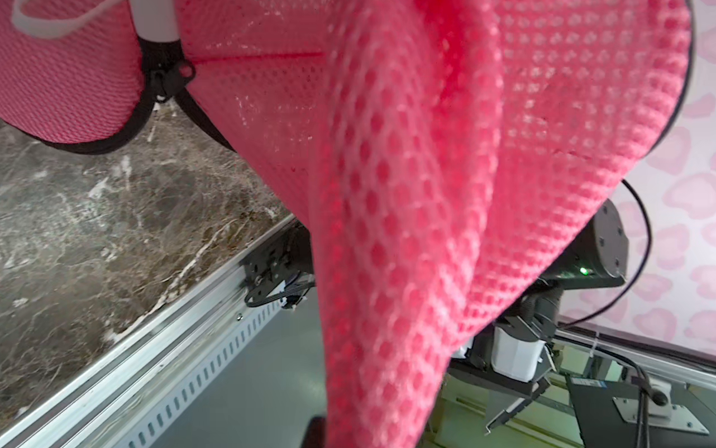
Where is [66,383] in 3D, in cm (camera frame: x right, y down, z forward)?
(-24.2, 12.4, 29.8)

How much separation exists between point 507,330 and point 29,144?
0.41 metres

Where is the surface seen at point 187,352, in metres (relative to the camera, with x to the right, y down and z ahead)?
(-0.191, 0.134, 0.409)

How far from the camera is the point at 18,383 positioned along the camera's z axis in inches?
10.48

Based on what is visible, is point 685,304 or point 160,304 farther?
point 685,304

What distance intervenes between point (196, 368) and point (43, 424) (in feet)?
0.50

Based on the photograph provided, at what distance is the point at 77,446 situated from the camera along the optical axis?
1.033ft

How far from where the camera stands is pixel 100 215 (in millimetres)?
297

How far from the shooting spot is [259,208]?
0.48 m

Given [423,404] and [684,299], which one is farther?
[684,299]

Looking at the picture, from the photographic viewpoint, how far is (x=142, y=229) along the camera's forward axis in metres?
0.34

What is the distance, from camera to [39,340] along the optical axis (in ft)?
0.90

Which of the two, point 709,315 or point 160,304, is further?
point 709,315

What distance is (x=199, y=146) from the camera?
0.38m

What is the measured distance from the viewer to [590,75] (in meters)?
0.08

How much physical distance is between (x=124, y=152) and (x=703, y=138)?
0.75 meters

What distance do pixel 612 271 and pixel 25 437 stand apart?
18.88 inches

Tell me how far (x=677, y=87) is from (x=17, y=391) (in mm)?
396

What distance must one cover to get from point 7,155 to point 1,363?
0.14m

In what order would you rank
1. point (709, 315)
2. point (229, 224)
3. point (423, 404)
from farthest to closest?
point (709, 315) → point (229, 224) → point (423, 404)

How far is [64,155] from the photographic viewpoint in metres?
0.27

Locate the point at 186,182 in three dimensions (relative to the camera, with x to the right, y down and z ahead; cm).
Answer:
(-17.3, -3.9, 36.9)

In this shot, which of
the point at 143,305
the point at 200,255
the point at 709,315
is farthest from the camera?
the point at 709,315
